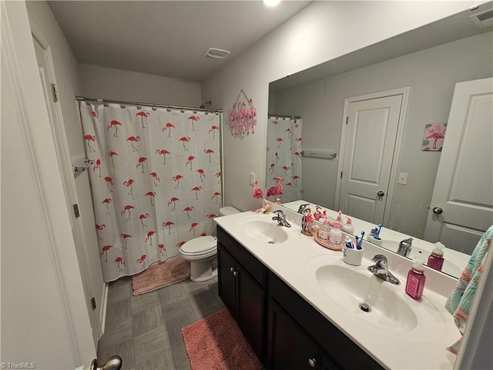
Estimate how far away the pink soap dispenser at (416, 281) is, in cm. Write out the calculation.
Edges: (419, 258), (412, 299)
Actual size ~ 16.9 cm
Size in pixels = sqrt((419 - 412)**2 + (299 - 258)**2) = 42 px
Focal length ~ 200 px
Depth = focal length * actual size / size in pixels = 200 * 16.9 / 42 = 80.5 cm
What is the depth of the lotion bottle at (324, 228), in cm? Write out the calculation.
Edges: (326, 217), (323, 239)
Actual size ~ 14.5 cm
Size in pixels = sqrt((326 - 323)**2 + (239 - 217)**2) = 22 px
Depth = focal length * actual size / size in pixels = 200 * 14.5 / 22 = 131.8 cm
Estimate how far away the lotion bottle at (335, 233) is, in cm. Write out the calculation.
Edges: (336, 221), (335, 246)
Actual size ~ 15.0 cm
Size in pixels = sqrt((336 - 335)**2 + (246 - 221)**2) = 25 px
Depth = focal length * actual size / size in pixels = 200 * 15.0 / 25 = 120.0 cm
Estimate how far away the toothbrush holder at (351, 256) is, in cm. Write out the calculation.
Edges: (343, 254), (362, 258)
Actual size ~ 10.2 cm
Size in pixels = sqrt((362 - 343)**2 + (258 - 254)**2) = 19 px
Depth = focal length * actual size / size in pixels = 200 * 10.2 / 19 = 107.4 cm
